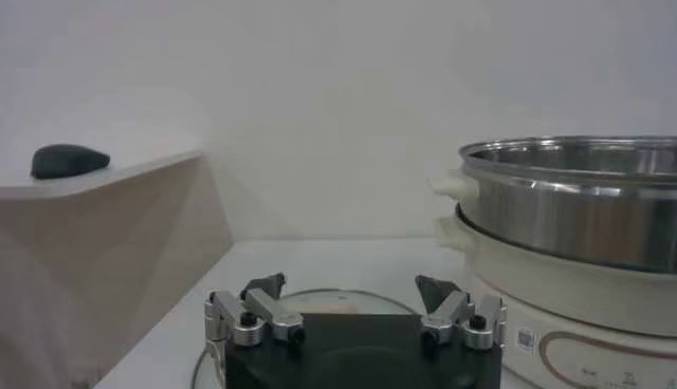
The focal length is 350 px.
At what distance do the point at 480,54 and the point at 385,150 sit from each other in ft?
0.795

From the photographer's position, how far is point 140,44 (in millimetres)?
697

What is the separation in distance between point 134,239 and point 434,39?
2.618 feet

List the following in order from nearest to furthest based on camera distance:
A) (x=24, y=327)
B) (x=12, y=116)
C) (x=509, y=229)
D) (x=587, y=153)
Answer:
(x=509, y=229), (x=587, y=153), (x=12, y=116), (x=24, y=327)

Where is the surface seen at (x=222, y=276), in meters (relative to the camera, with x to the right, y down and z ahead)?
(-0.210, 0.144, 0.621)

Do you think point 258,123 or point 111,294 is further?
point 111,294

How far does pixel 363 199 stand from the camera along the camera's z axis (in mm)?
728

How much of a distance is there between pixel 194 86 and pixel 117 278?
53.7 cm

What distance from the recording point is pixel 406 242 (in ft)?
2.289

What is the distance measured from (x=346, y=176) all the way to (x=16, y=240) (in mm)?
877

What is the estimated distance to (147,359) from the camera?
42.9 cm

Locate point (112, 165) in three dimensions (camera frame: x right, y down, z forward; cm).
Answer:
(-37.2, -5.0, 56.4)

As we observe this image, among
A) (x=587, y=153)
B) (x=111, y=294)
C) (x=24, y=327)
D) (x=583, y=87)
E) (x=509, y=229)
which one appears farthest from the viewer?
(x=24, y=327)

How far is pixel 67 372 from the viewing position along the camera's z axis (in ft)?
3.274

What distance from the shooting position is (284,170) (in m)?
0.733

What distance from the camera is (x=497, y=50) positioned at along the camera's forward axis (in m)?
0.619

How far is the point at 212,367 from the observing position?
0.409 m

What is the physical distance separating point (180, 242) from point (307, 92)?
464 millimetres

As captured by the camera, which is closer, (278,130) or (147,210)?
(278,130)

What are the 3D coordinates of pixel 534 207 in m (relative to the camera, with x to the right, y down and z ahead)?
(0.174, 0.011, 0.309)

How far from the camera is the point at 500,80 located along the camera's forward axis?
0.631m

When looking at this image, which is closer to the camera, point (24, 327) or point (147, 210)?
point (147, 210)

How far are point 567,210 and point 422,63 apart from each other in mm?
436
